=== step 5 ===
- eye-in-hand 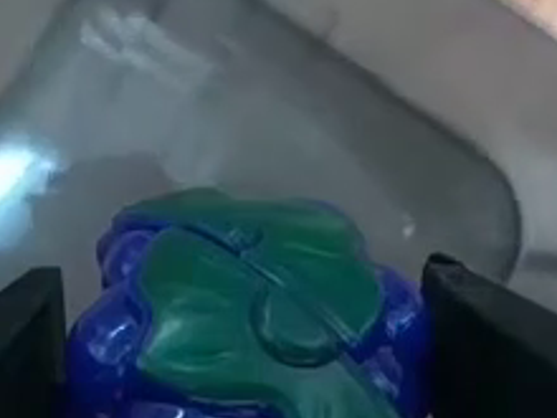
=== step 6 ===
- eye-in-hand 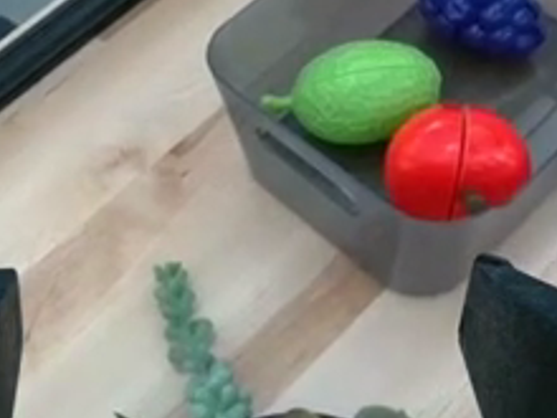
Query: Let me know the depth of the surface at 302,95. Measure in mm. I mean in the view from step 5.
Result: Its depth is about 188 mm.
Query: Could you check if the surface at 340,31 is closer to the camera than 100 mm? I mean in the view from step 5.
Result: No.
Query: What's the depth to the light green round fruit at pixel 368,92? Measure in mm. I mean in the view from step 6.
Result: About 381 mm from the camera.
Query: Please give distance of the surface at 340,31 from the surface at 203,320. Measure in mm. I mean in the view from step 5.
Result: My estimate is 118 mm.
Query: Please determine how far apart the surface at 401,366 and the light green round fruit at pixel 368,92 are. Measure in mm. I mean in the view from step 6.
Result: The distance is about 121 mm.
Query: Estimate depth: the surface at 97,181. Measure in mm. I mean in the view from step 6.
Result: That's 420 mm.
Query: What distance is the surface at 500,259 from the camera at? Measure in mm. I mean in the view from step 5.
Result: The depth is 200 mm.
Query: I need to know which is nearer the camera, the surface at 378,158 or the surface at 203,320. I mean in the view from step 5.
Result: The surface at 203,320 is nearer.
